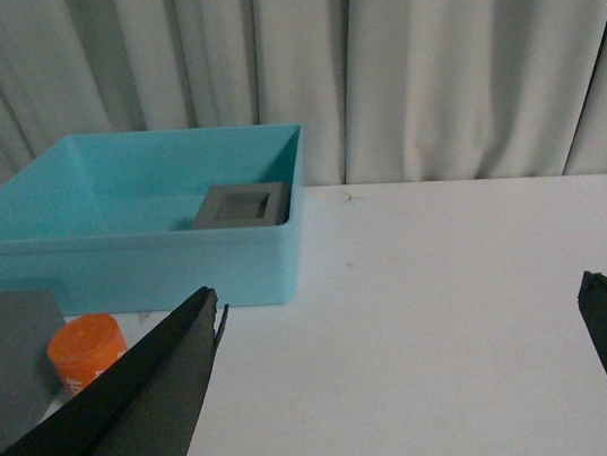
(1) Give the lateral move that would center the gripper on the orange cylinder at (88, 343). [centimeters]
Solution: 19.0cm left.
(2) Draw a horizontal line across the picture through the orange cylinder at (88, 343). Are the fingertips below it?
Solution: No.
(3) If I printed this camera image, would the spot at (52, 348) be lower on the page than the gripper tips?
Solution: Yes.
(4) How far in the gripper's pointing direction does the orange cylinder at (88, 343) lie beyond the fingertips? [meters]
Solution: 0.143m.
